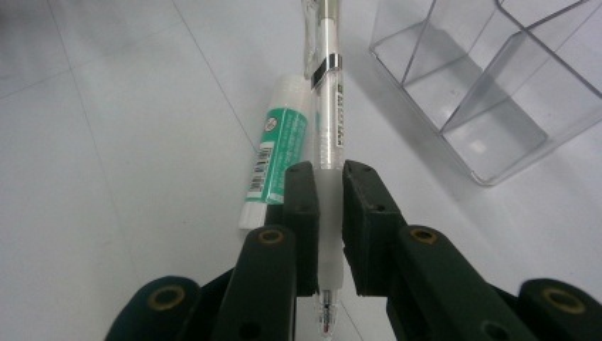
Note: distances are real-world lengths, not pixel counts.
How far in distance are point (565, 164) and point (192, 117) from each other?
0.235m

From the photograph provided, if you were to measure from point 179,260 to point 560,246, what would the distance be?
209 mm

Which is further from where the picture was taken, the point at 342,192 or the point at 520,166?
the point at 520,166

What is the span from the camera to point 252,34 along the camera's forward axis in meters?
0.234

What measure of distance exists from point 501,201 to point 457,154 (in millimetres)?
36

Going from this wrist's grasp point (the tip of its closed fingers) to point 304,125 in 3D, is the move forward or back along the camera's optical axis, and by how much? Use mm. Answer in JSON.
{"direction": "forward", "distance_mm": 69}

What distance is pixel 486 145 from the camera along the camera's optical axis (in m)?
0.189

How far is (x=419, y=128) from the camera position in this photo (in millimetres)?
197

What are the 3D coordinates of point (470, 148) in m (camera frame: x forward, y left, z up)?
(0.189, -0.105, 0.013)

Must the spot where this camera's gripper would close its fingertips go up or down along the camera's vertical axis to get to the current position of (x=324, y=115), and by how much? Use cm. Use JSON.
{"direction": "up", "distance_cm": 2.3}

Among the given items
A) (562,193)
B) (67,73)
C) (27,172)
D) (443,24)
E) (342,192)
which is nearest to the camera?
(342,192)

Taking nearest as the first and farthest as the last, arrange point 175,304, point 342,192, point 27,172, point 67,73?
1. point 175,304
2. point 342,192
3. point 27,172
4. point 67,73

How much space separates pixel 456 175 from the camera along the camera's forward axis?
0.184 m

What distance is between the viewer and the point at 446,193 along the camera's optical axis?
0.590 ft

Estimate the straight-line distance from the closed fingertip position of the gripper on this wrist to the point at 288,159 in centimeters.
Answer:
5.9

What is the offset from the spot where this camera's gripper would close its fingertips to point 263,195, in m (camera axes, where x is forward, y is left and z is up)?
(0.046, 0.028, -0.006)

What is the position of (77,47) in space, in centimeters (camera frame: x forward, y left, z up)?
(23.8, 17.3, 9.5)

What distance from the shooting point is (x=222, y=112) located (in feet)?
0.685

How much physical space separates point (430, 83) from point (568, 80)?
89 millimetres

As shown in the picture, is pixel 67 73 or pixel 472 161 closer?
pixel 472 161

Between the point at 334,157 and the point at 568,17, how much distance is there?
124 mm

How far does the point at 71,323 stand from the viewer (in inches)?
6.47

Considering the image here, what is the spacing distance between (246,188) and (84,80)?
153mm

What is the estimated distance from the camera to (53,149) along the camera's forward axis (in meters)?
0.205

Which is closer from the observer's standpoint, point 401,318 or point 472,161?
point 401,318

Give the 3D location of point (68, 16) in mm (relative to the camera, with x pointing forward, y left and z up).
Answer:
(251, 190, 126)

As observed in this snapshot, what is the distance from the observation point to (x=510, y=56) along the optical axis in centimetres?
12.2
